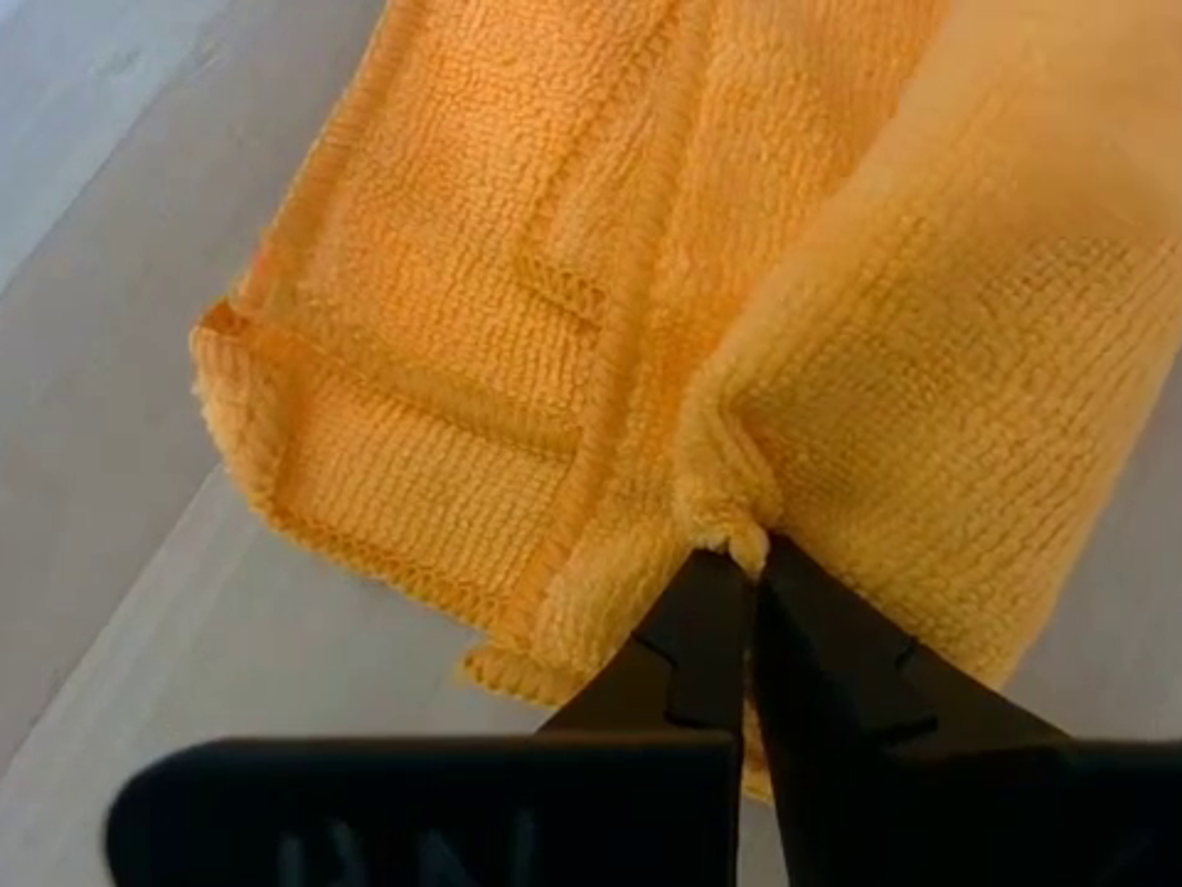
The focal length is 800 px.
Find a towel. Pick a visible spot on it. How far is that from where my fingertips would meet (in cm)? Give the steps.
Where the fingertips would meet: at (743, 591), depth ≈ 11.0 cm
Towel: at (730, 269), depth ≈ 12.3 cm
Ahead = object depth − fingertip depth = 12.3 − 11.0 = 1.3 cm
Right of the fingertips ≈ -0.1 cm
Down from the fingertips ≈ -4.7 cm
Distance = √(ahead² + right² + down²) = √(1.3² + (-0.1)² + (-4.7)²) = 4.9 cm
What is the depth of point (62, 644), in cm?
13.9
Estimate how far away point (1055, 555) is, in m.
0.096
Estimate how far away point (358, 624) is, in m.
0.131
